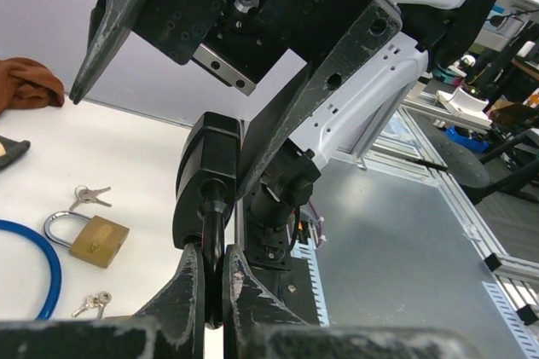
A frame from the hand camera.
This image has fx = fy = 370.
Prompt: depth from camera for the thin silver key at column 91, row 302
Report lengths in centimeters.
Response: 41.4

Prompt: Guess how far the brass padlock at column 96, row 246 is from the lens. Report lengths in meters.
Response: 0.454

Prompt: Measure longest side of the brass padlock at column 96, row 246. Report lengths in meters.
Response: 0.106

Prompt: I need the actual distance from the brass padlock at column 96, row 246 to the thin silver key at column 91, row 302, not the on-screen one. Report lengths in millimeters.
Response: 72

